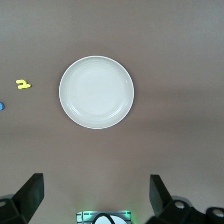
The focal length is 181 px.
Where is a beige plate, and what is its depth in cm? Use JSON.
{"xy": [96, 91], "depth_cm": 49.8}
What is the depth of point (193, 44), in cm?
47.0
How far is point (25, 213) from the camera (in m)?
0.117
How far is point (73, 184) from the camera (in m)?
0.605
